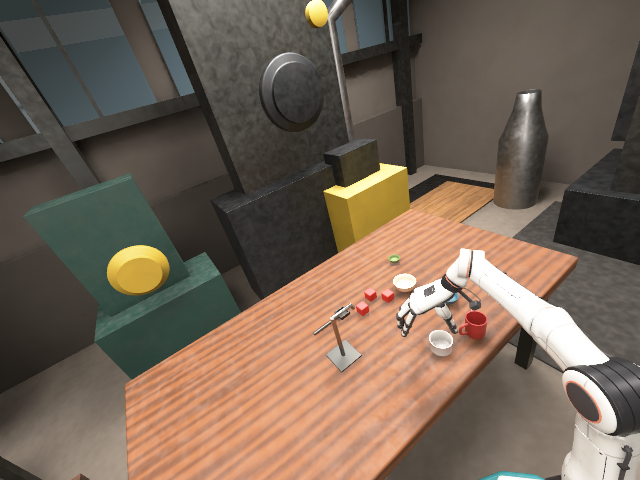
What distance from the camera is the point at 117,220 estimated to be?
6.278ft

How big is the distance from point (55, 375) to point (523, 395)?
389.7 centimetres

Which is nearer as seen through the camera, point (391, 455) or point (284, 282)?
point (391, 455)

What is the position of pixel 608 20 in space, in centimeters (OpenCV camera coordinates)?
(266.1, -202.4, 261.0)

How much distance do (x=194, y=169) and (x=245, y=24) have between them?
1542mm

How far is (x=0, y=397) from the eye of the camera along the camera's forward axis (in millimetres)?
2638

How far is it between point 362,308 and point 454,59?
4076 mm

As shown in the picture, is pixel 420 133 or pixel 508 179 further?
pixel 420 133

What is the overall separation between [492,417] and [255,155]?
2434 mm

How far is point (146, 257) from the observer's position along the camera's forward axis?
69.59 inches

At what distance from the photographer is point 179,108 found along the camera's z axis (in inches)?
106.47

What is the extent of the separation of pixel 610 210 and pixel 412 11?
11.861 feet

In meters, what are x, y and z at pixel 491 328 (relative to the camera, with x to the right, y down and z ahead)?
(0.688, 0.355, 1.135)

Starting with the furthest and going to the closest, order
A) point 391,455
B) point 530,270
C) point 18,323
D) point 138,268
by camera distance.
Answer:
point 18,323 > point 138,268 > point 530,270 > point 391,455

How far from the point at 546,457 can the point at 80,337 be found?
12.730 feet

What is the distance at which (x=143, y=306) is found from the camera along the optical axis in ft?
6.897

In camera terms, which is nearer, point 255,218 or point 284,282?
point 255,218

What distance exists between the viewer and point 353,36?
11.883ft

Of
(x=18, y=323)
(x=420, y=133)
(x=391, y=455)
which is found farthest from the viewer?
(x=420, y=133)

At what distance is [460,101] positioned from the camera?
13.222 feet

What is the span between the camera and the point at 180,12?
182.9 centimetres

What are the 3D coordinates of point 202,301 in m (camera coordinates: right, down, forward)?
(-0.925, 0.484, 2.228)

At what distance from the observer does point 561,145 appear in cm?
332.5
